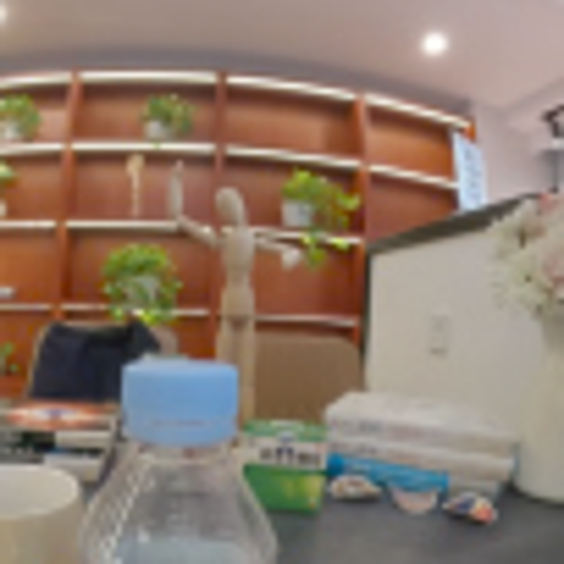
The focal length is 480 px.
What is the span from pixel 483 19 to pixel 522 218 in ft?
6.52

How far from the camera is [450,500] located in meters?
0.46

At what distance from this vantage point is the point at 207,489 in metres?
0.10

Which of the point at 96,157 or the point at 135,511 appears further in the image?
the point at 96,157

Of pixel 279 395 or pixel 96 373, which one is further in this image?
pixel 279 395

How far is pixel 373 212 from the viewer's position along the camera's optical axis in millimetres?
2690

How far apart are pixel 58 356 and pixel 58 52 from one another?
201.3cm

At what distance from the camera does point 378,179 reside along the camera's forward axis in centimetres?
271.9

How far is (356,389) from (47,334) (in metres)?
0.80

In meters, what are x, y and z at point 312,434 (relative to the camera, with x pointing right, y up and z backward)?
(0.032, -0.142, -0.445)

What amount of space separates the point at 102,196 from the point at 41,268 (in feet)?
1.66

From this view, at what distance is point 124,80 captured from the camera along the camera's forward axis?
2.33 meters

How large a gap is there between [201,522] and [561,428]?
514mm

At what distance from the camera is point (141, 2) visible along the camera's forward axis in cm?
194.2

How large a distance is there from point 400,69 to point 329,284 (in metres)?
1.35

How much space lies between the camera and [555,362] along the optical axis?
1.595 feet

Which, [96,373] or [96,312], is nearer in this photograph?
[96,373]

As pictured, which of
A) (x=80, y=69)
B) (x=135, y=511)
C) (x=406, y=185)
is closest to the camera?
(x=135, y=511)

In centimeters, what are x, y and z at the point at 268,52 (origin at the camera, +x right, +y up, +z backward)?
(-0.9, 127.8, -247.0)

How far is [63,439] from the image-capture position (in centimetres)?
45.6

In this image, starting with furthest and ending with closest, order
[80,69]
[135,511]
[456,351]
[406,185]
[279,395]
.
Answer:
[406,185] → [80,69] → [279,395] → [456,351] → [135,511]

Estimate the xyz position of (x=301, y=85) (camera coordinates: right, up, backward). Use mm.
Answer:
(153, 1081, -2511)

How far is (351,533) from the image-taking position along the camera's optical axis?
0.38 m
